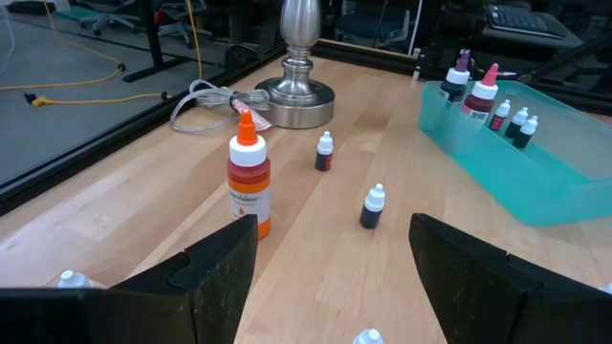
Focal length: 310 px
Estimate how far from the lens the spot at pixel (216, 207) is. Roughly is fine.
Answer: About 31cm.
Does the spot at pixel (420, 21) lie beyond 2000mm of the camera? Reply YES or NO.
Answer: NO.
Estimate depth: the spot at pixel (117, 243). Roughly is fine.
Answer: About 27cm.
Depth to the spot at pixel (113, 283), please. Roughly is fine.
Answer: About 24cm.
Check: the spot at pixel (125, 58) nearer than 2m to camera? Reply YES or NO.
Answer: NO.
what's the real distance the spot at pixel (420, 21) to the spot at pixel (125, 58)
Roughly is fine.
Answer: About 330cm.
